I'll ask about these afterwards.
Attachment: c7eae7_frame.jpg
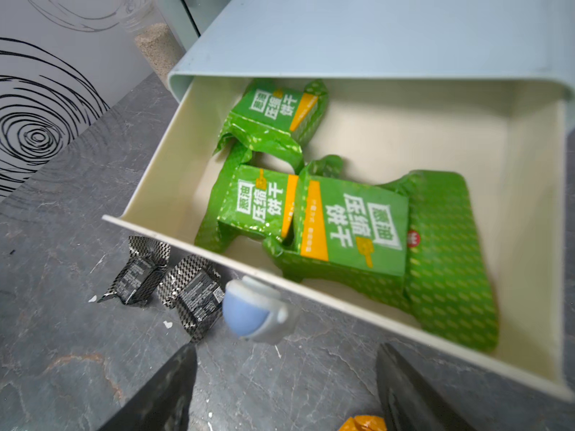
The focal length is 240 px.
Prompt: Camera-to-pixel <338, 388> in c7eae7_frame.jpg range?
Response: Estimated at 181 mm.

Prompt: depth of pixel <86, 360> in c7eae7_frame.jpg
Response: It's 249 mm away.

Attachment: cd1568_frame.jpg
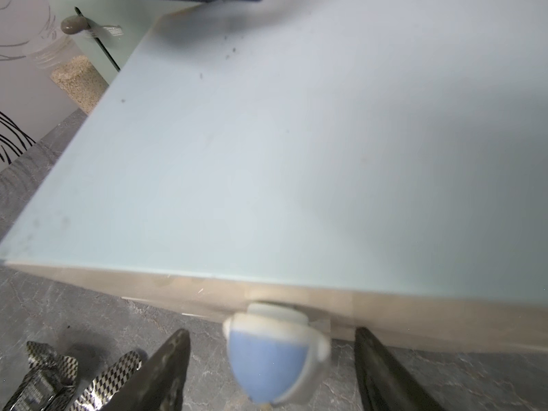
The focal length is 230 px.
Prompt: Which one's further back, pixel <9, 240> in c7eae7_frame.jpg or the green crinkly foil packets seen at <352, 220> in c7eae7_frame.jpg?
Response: Pixel <9, 240> in c7eae7_frame.jpg is further.

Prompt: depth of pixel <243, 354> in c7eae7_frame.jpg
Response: Estimated at 210 mm.

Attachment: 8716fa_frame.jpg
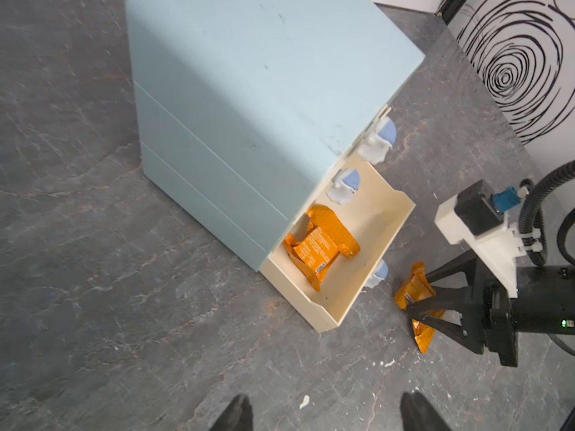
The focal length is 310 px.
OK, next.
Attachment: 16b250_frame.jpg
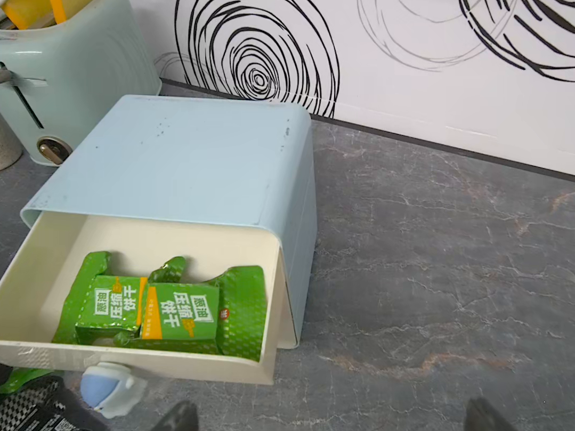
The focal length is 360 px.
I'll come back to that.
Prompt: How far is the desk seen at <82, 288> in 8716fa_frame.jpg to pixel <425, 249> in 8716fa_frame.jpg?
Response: It comes to 358 mm.

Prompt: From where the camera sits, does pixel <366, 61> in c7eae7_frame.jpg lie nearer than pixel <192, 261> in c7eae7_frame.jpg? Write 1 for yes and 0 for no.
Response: 1

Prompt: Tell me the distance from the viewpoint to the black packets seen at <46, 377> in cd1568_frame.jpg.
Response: Maybe 196 mm.

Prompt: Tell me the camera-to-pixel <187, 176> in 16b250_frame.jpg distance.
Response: Depth: 254 mm.

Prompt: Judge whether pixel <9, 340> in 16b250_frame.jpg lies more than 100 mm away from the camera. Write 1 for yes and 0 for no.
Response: 1

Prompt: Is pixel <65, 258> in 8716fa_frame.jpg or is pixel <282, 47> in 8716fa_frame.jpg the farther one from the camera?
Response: Pixel <65, 258> in 8716fa_frame.jpg is farther.

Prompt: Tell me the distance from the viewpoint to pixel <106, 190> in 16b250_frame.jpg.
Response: I'd say 253 mm.

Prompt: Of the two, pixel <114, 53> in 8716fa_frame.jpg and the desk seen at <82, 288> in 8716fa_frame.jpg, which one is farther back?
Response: That would be pixel <114, 53> in 8716fa_frame.jpg.

